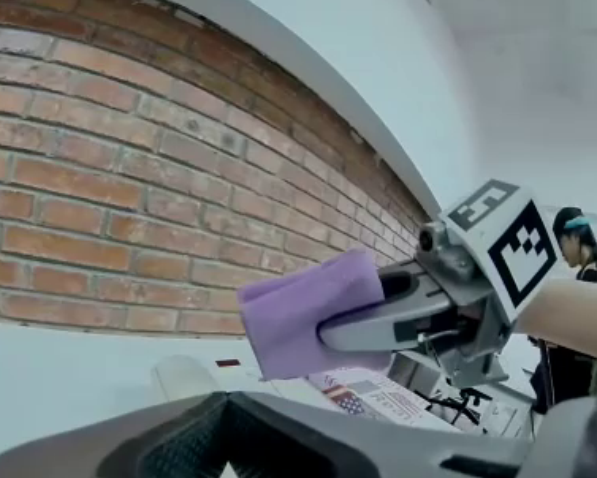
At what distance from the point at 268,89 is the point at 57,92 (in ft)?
1.519

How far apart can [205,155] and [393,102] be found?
613 millimetres

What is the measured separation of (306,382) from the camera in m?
0.447

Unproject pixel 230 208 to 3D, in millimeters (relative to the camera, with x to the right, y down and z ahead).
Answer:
(-147, -72, 520)

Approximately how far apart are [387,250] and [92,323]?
112.6 centimetres

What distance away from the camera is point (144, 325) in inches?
15.37

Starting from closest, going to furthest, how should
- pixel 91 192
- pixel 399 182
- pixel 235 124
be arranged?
pixel 91 192 → pixel 235 124 → pixel 399 182

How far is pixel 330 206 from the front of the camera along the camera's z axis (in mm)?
776

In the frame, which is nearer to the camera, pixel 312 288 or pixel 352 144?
pixel 312 288

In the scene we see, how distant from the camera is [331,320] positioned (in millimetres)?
195

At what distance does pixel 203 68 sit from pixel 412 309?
566mm

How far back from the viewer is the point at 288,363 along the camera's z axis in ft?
0.643

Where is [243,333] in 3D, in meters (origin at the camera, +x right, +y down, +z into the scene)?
(-0.136, 0.245, 0.579)

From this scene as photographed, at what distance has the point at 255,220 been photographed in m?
0.574

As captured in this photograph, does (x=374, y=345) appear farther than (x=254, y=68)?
No

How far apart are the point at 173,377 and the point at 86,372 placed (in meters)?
0.179

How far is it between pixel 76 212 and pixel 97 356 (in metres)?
0.254

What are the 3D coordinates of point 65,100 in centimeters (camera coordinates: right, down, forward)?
(-36.6, -26.3, 26.1)

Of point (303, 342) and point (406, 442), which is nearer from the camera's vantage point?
point (406, 442)

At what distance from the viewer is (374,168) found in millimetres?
959

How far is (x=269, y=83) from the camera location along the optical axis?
1.871ft

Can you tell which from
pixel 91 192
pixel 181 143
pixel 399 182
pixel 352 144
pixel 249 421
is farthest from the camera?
pixel 399 182

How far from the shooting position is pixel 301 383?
43.3 cm
